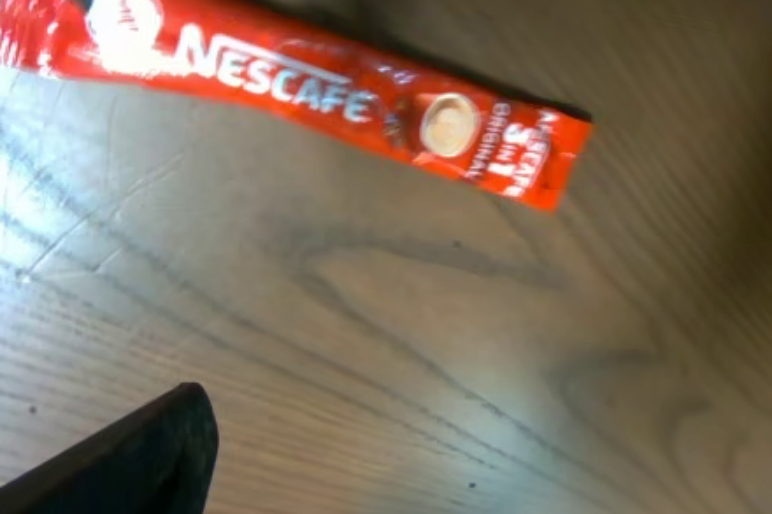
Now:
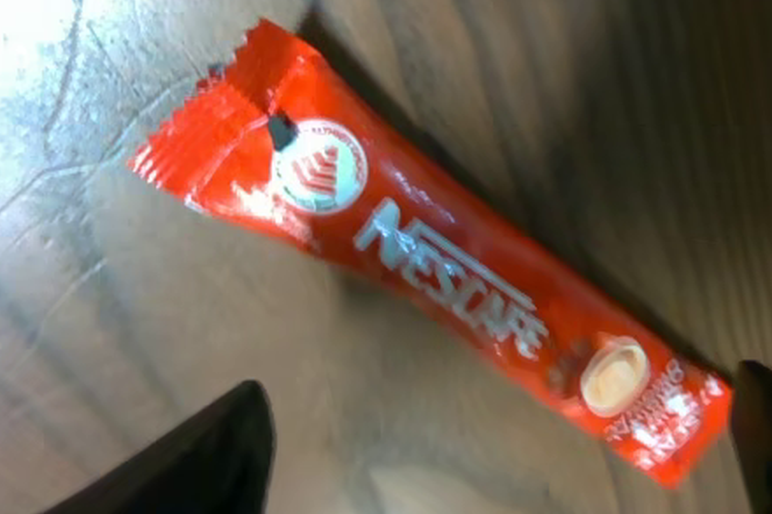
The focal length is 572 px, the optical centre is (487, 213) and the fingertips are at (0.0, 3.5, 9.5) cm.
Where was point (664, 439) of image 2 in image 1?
[518, 166]
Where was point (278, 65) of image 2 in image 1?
out of view
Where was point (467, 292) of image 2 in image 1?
[280, 80]
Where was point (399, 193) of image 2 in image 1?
[193, 17]
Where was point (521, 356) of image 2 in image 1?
[350, 121]
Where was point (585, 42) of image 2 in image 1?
out of view
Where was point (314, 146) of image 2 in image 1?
out of view
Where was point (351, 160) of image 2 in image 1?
[143, 1]
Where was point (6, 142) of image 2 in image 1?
out of view
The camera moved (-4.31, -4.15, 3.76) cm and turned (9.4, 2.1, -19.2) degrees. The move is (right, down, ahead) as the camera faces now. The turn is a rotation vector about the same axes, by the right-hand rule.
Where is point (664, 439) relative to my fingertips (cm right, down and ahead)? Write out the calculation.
In image 1: (518, 166)
Lens distortion: small
Corrected for the turn = (518, 166) rotated by (-9.4, -2.1, 19.2) degrees = (495, 268)
Shift in y = 268 - 439 = -171 px
Pixels from centre = 268 - 213 = 55 px
Depth = (focal length * move down - pixels from centre * move ahead) / shift = (572 * (-4.15) - 55 * 3.76) / (-171) = (-2373.8 - 206.8) / (-171) = -2580.6 / (-171) = 15.1 cm
Right of the camera = (x - centre x) * depth / focal length = (664 - 487) * 15.1 / 572 = 4.7 cm
Down from the camera = (y - centre y) * depth / focal length = (439 - 213) * 15.1 / 572 = 6.0 cm
From the fingertips = (right, down, depth) - fingertips = (4.7, 6.0, 15.1) - (0.0, 3.5, 9.5) = (4.7, 2.5, 5.6) cm
Is that point where the fingertips would close? no
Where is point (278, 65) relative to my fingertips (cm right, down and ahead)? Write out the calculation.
In image 1: out of view, so can't triangulate
Depth by eye ≈ 8.8 cm
Right of the camera = (x - centre x) * depth / focal length = (278 - 487) * 8.8 / 572 = -3.2 cm
Down from the camera = (y - centre y) * depth / focal length = (65 - 213) * 8.8 / 572 = -2.3 cm
From the fingertips = (right, down, depth) - fingertips = (-3.2, -2.3, 8.8) - (0.0, 3.5, 9.5) = (-3.2, -5.8, -0.7) cm
Is that point where the fingertips would close? no
